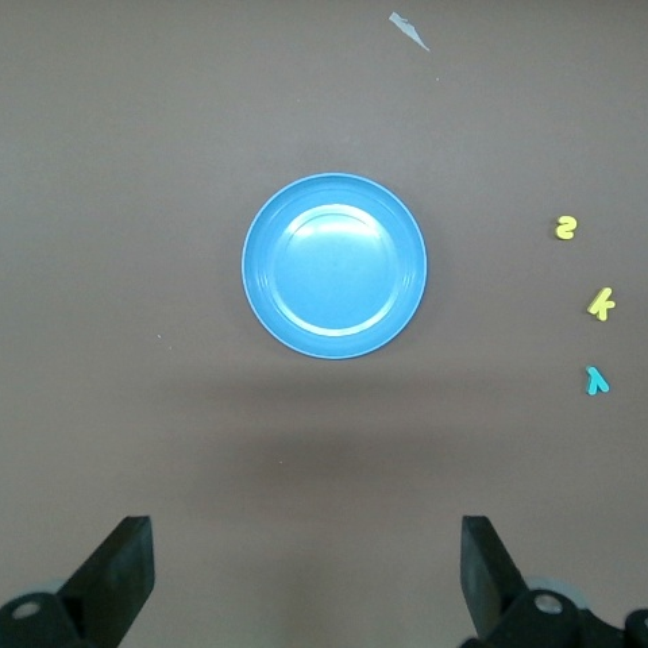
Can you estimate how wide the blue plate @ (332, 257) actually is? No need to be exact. About 8 in.
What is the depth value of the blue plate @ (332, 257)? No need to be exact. About 23 in.
